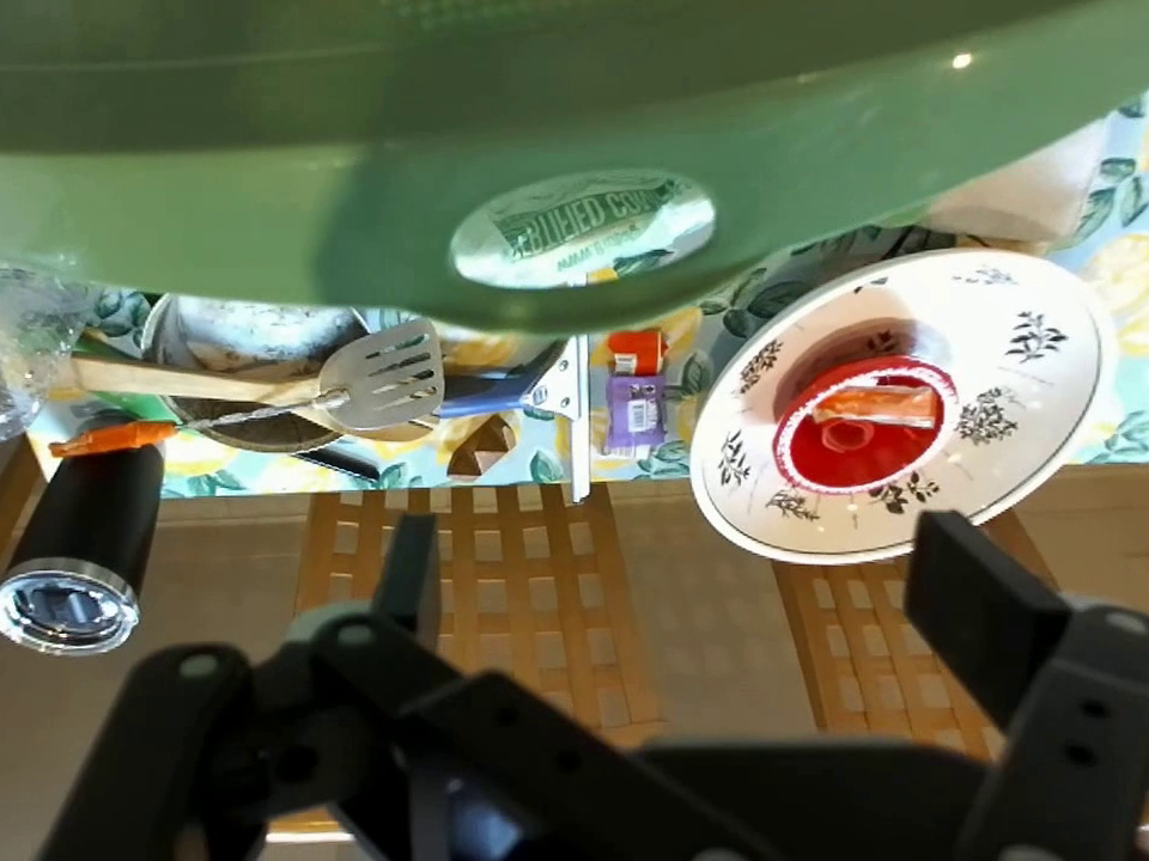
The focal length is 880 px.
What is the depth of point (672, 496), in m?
1.65
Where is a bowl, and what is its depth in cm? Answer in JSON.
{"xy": [1045, 396], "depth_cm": 72.4}
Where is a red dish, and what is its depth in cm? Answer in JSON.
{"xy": [847, 462], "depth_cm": 74.9}
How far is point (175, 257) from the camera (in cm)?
14.9
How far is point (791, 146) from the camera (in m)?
0.14
